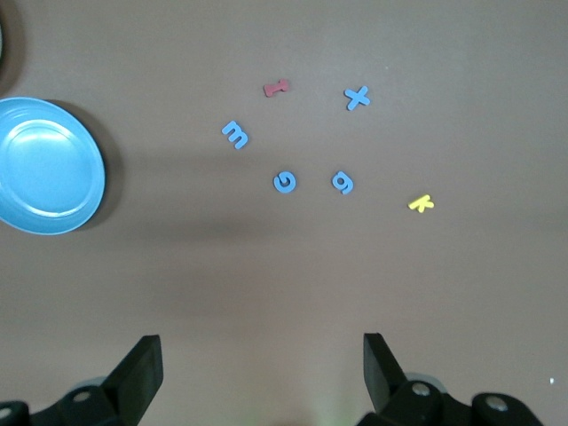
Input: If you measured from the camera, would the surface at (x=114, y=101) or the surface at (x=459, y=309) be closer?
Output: The surface at (x=114, y=101)
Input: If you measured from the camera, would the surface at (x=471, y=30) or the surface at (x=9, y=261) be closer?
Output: The surface at (x=471, y=30)
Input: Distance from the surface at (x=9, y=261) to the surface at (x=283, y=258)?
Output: Roughly 17.7 inches
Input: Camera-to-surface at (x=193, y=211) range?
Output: Roughly 20.9 inches
